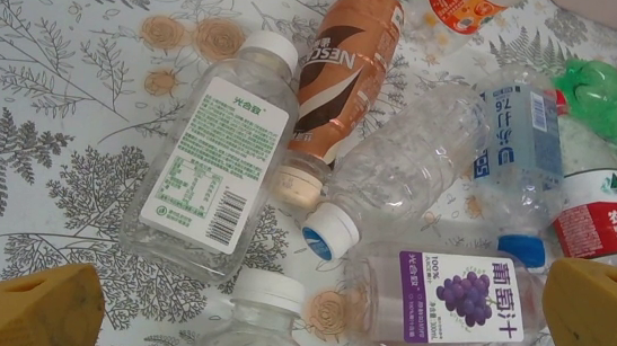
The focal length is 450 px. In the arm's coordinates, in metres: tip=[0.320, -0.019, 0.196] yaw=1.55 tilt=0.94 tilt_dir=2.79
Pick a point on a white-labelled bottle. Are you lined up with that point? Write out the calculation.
White-labelled bottle: at (191, 216)
Going straight down, the gripper lands at: (189, 307)
Offset right in the image: about -0.010 m
Offset up in the image: about 0.043 m
Image right, in the arm's axes = (cos(yaw), sin(yaw)) = (cos(1.55), sin(1.55)) = (0.021, 1.000)
Image up, in the arm's axes = (-sin(yaw), cos(yaw)) = (-1.000, 0.021)
Move = offset right * image right + offset up * image up = -0.010 * (0.021, 1.000) + 0.043 * (-1.000, 0.021) = (-0.043, -0.009) m
Goal = tip + move = (0.320, -0.019) + (-0.043, -0.009) = (0.277, -0.028) m
Length of the move = sqrt((-0.043)^2 + (-0.009)^2) = 0.044 m
Lined up (within 0.02 m)? 0.044 >= 0.02, so no
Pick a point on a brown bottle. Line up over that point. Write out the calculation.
Brown bottle: at (359, 33)
Going straight down, the gripper lands at: (189, 307)
Offset right in the image: about 0.087 m
Offset up in the image: about 0.173 m
Image right, in the arm's axes = (cos(yaw), sin(yaw)) = (cos(1.55), sin(1.55)) = (0.021, 1.000)
Image up, in the arm's axes = (-sin(yaw), cos(yaw)) = (-1.000, 0.021)
Move = offset right * image right + offset up * image up = 0.087 * (0.021, 1.000) + 0.173 * (-1.000, 0.021) = (-0.171, 0.091) m
Goal = tip + move = (0.320, -0.019) + (-0.171, 0.091) = (0.149, 0.072) m
Length of the move = sqrt((-0.171)^2 + 0.091^2) = 0.194 m
Lined up before moving (within 0.02 m)? 0.194 >= 0.02, so no
